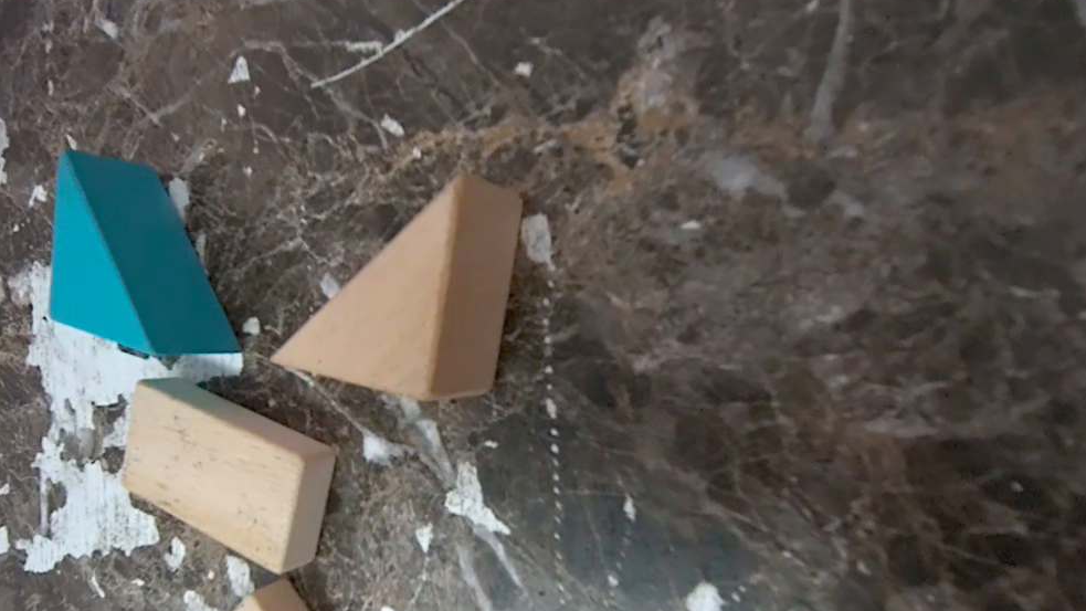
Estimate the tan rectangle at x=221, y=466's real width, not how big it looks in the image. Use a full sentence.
Measured across, the tan rectangle at x=221, y=466 comes to 1.3 inches.

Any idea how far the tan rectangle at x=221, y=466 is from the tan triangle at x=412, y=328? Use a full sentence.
The distance separating the tan rectangle at x=221, y=466 and the tan triangle at x=412, y=328 is roughly 2.9 inches.

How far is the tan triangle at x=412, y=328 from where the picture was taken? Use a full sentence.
The estimated depth of the tan triangle at x=412, y=328 from the camera is 5.6 inches.

